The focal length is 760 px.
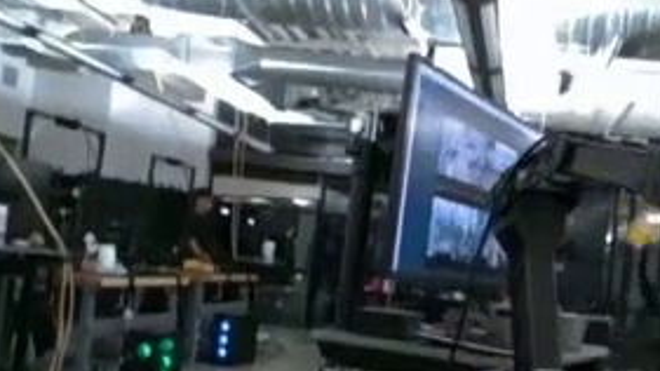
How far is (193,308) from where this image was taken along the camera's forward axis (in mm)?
5355

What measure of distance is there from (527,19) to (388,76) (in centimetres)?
129.4

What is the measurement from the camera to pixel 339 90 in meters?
5.53

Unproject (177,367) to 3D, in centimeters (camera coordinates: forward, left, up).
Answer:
(513.3, 99.2, -121.0)

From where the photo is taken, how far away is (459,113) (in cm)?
161.4

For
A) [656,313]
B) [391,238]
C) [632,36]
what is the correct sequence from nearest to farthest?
[656,313], [391,238], [632,36]

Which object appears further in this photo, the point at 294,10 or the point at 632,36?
the point at 294,10

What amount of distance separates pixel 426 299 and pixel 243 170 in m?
4.08

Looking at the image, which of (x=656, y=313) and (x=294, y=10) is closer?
(x=656, y=313)

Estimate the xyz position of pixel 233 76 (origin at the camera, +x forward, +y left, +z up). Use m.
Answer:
(5.591, 0.647, 0.749)

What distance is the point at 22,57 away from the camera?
556.3 cm

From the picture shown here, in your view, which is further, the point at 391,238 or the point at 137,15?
the point at 137,15

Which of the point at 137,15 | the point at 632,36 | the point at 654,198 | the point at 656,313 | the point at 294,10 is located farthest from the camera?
the point at 137,15

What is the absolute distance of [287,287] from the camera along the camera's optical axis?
5.38m

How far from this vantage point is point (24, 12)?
17.800 feet

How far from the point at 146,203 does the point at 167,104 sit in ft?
2.81

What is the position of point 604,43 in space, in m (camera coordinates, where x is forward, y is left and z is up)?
(4.290, -1.581, 0.820)

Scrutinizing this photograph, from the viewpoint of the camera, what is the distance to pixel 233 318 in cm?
548.3

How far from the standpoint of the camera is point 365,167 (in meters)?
1.68

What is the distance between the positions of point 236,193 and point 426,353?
416.2cm

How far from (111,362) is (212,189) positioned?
136.6 cm

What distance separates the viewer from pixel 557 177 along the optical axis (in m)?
0.74

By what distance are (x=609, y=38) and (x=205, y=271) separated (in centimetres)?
291.4
